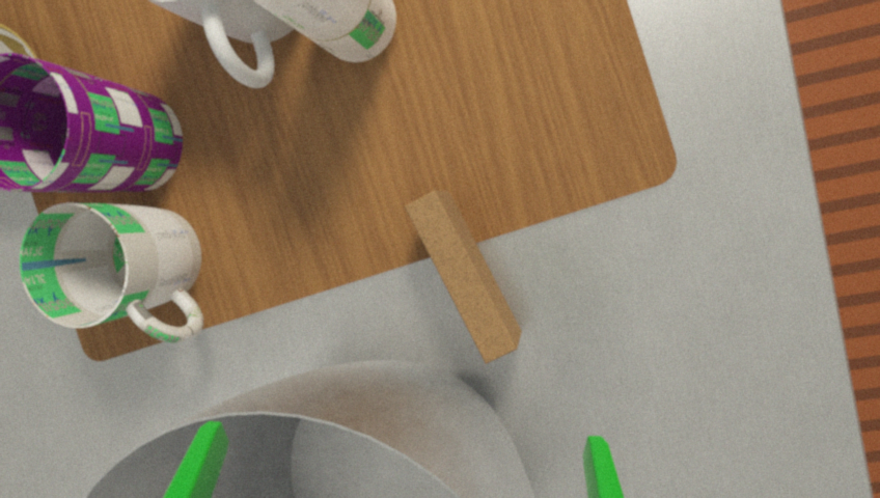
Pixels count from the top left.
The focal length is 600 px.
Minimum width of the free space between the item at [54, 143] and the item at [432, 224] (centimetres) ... 17.9
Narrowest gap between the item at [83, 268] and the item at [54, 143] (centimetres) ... 0.8
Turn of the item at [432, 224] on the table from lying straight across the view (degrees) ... 62
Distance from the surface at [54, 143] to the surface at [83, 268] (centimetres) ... 8.6
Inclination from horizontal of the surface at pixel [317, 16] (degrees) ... 90
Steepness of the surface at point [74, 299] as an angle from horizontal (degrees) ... 88
